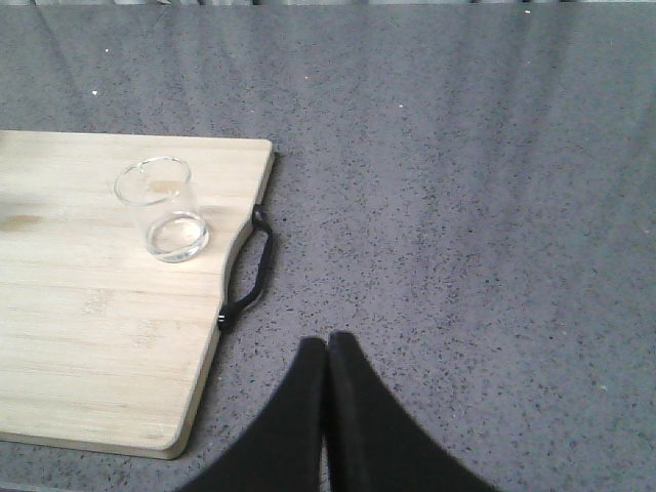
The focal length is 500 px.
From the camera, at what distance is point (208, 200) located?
404 millimetres

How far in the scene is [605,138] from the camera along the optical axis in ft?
1.504

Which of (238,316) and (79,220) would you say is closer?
(238,316)

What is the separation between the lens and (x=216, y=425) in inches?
11.46

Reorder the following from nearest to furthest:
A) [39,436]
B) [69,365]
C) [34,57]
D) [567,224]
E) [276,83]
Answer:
[39,436]
[69,365]
[567,224]
[276,83]
[34,57]

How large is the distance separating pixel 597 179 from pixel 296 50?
365mm

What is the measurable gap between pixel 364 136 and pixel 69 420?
33.1 centimetres

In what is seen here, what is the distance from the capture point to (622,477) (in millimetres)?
264

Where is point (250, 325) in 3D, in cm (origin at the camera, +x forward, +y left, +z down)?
(34.0, 5.5, 6.1)

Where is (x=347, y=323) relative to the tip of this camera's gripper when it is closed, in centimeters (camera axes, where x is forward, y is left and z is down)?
(21.9, -1.0, 2.7)

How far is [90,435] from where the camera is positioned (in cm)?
27.5

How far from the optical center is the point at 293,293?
356mm

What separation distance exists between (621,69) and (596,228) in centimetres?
25.3

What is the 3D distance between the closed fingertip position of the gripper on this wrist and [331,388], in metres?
0.027

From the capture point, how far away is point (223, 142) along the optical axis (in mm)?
455

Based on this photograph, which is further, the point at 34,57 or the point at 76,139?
the point at 34,57

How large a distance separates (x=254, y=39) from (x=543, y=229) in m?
0.426

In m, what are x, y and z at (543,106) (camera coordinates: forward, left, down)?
(0.499, -0.209, -0.127)

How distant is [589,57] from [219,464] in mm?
616

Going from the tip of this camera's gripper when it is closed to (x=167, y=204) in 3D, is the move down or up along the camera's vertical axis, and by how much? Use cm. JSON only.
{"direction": "up", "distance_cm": 5.3}

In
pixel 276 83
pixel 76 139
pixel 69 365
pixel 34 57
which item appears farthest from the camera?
pixel 34 57

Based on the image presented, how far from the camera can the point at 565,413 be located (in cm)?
28.9

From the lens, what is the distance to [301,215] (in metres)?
0.410

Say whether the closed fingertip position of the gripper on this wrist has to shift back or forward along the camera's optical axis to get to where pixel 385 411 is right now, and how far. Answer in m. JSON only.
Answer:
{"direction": "back", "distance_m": 0.037}

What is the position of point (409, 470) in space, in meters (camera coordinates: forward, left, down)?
(0.064, -0.010, 0.030)

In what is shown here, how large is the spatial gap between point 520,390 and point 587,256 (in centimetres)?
12.5

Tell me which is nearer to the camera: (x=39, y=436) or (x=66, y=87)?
(x=39, y=436)
